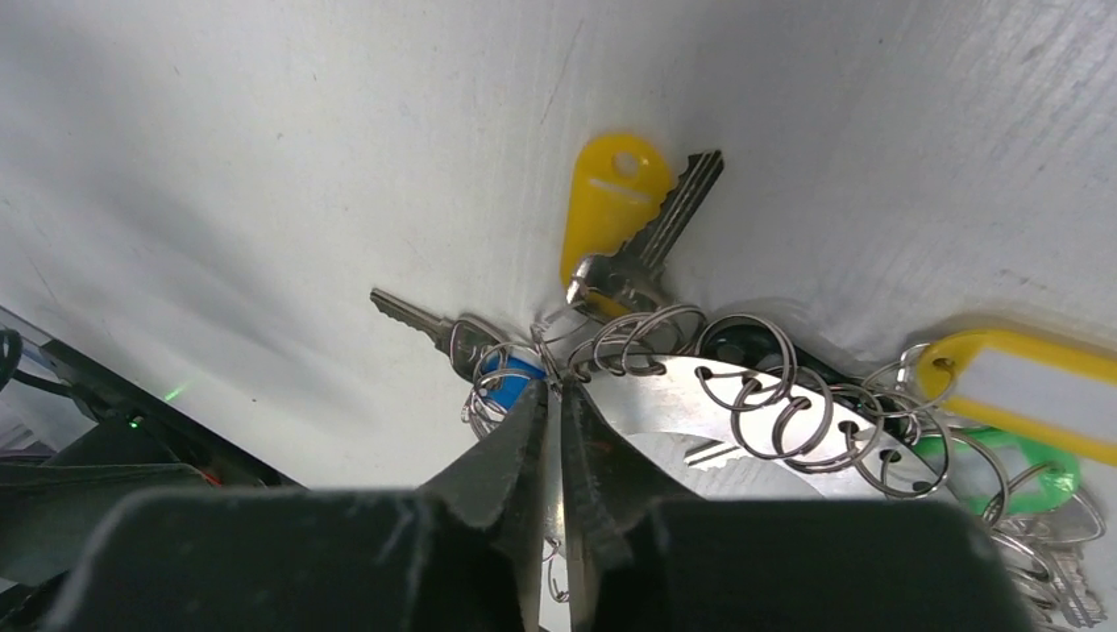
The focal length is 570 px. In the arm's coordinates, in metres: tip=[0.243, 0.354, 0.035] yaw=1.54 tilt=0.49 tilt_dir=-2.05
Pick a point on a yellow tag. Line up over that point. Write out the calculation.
Yellow tag: at (1033, 385)
Where the gripper would land: (573, 362)
Error right in the picture ≈ 0.097 m
Error up in the picture ≈ 0.029 m (measured parallel to the ground, though from here the point appears below the landing spot)
Picture right, in the arm's axes = (cos(yaw), sin(yaw)) = (cos(1.54), sin(1.54)) = (0.031, 1.000)
Picture up, in the arm's axes = (-sin(yaw), cos(yaw)) = (-1.000, 0.031)
Move = error right * picture right + error up * picture up = 0.097 * (0.031, 1.000) + 0.029 * (-1.000, 0.031) = (-0.026, 0.098) m
Goal = tip + move = (0.243, 0.354) + (-0.026, 0.098) = (0.217, 0.452) m
Distance to move = sqrt((-0.026)^2 + 0.098^2) = 0.101 m
Already lined up (within 0.02 m)? 0.101 >= 0.02, so no
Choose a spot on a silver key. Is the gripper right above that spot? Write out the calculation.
Silver key: at (463, 336)
Where the gripper would land: (573, 362)
Error right in the picture ≈ -0.038 m
Error up in the picture ≈ -0.005 m (measured parallel to the ground, though from here the point appears above the landing spot)
Picture right, in the arm's axes = (cos(yaw), sin(yaw)) = (cos(1.54), sin(1.54)) = (0.031, 1.000)
Picture up, in the arm's axes = (-sin(yaw), cos(yaw)) = (-1.000, 0.031)
Move = error right * picture right + error up * picture up = -0.038 * (0.031, 1.000) + (-0.005) * (-1.000, 0.031) = (0.004, -0.038) m
Goal = tip + move = (0.243, 0.354) + (0.004, -0.038) = (0.247, 0.316) m
Distance to move = sqrt(0.004^2 + (-0.038)^2) = 0.038 m
Lined up (within 0.02 m)? 0.038 >= 0.02, so no
